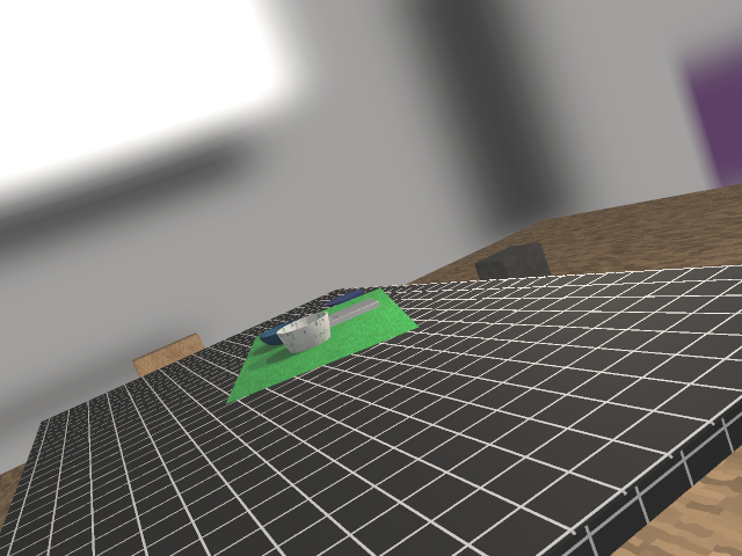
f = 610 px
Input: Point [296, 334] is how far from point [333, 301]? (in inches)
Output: about 17.5 inches
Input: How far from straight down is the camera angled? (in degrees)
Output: about 83 deg
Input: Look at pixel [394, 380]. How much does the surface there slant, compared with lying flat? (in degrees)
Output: about 0 deg
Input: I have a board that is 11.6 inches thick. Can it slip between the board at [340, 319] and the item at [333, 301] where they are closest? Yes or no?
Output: no
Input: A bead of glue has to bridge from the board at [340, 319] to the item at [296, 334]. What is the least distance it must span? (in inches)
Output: about 1.6 inches
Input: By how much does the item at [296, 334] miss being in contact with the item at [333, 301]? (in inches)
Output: about 11.8 inches
